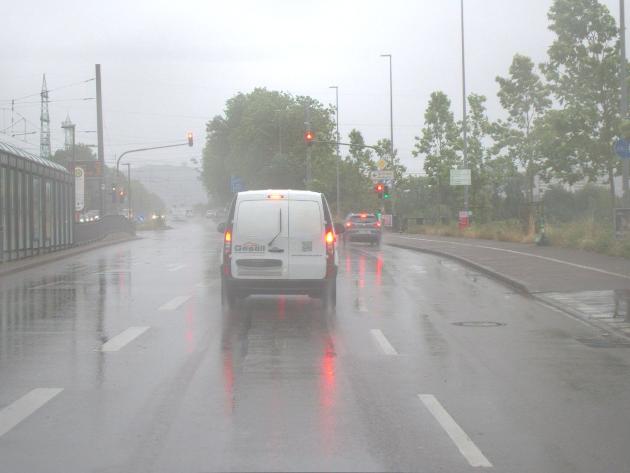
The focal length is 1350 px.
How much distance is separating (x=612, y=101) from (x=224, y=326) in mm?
27276

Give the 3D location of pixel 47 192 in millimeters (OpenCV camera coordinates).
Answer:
(-7771, -1267, 39094)

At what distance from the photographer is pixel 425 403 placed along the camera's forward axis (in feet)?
35.1

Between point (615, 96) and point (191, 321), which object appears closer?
point (191, 321)

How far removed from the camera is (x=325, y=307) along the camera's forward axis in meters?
19.5

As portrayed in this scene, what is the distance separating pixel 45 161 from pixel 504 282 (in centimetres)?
1608

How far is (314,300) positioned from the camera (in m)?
19.3

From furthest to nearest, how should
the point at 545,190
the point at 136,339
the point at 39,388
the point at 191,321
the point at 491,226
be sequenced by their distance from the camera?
the point at 491,226
the point at 545,190
the point at 191,321
the point at 136,339
the point at 39,388

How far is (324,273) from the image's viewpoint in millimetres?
19338

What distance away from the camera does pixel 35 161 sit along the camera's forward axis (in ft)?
123

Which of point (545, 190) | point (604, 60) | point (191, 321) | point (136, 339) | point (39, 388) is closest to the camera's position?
point (39, 388)

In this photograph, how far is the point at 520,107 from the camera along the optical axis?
56996mm

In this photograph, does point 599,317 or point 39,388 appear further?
point 599,317

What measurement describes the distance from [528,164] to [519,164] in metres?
0.37

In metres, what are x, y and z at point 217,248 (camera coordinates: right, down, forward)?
(-1.39, 0.17, 19.15)

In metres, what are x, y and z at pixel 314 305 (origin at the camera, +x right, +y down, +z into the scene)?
(0.00, 0.98, 19.43)

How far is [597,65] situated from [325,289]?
26898 mm

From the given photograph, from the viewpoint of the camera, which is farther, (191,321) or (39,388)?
(191,321)

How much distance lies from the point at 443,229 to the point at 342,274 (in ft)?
186

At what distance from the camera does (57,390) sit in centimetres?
1097

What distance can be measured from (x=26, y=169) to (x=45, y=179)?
3.09m

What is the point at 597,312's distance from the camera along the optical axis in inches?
763

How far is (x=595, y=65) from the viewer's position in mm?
43436
